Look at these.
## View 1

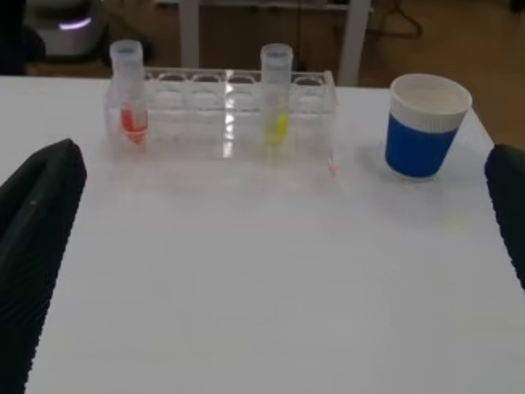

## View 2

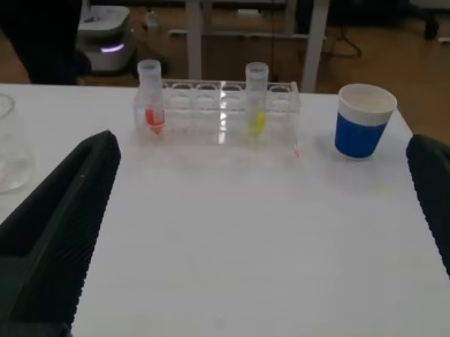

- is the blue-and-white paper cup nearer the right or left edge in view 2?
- right
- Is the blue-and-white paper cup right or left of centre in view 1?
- right
